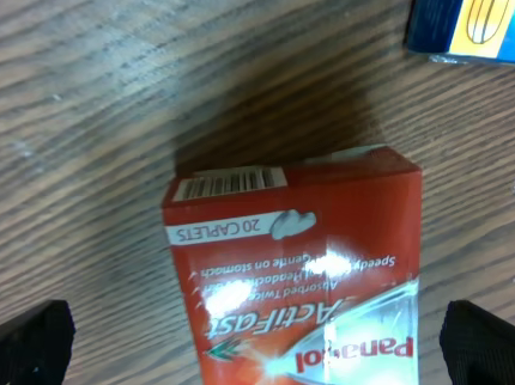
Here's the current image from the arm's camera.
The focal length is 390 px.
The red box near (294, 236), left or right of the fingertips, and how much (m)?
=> 0.011 m right.
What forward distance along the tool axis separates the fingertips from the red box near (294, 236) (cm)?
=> ~1.7 cm.
